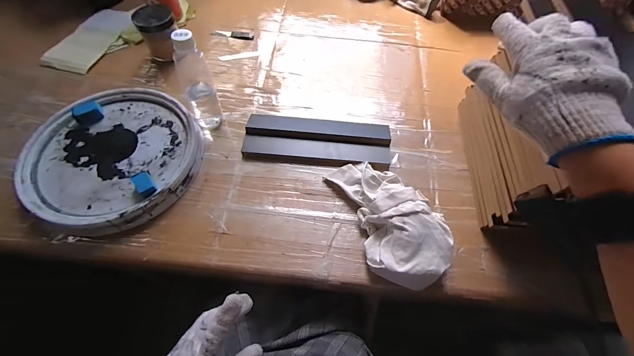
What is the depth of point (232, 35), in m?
0.744
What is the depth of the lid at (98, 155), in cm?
54.2
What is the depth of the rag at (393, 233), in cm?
48.2
